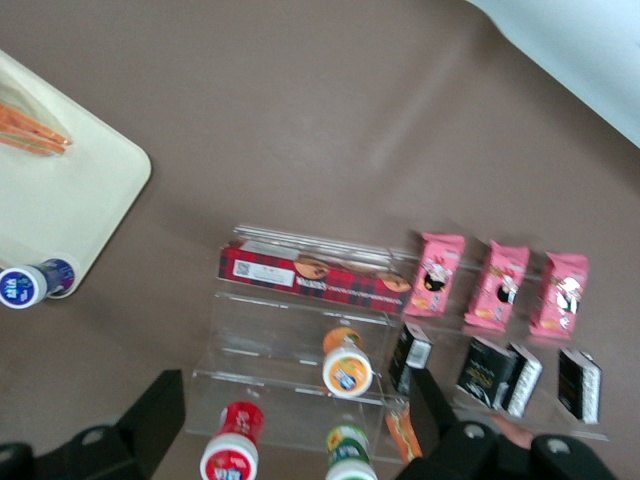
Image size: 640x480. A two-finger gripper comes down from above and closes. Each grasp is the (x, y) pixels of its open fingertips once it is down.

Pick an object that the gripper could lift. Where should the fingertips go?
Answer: [[556, 355], [599, 363]]

